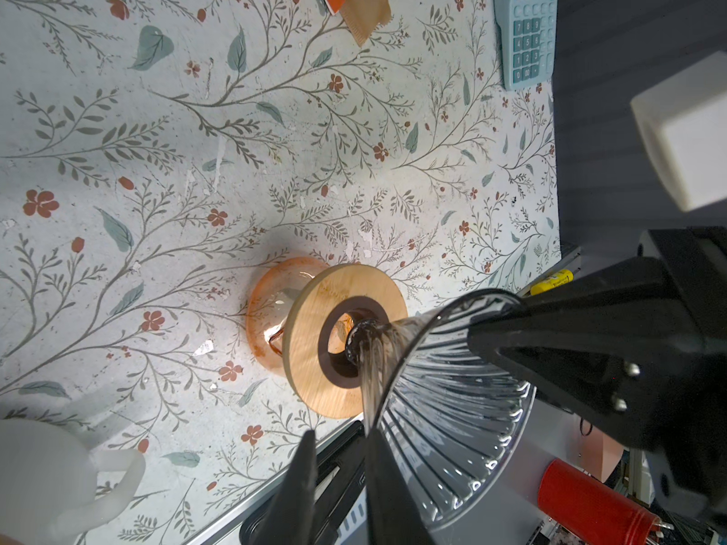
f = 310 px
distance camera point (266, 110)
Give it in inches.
10.0
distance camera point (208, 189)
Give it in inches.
9.2
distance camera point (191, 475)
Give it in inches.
9.8
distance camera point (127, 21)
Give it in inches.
7.6
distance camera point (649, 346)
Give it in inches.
4.7
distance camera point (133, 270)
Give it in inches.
8.2
